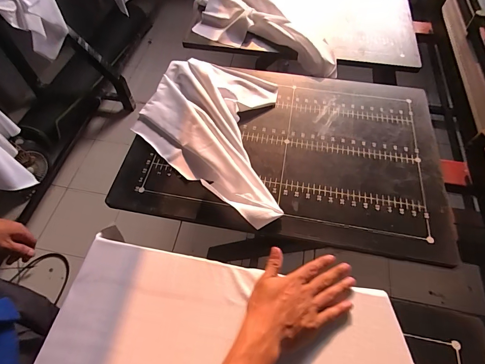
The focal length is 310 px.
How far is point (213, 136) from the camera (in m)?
0.626
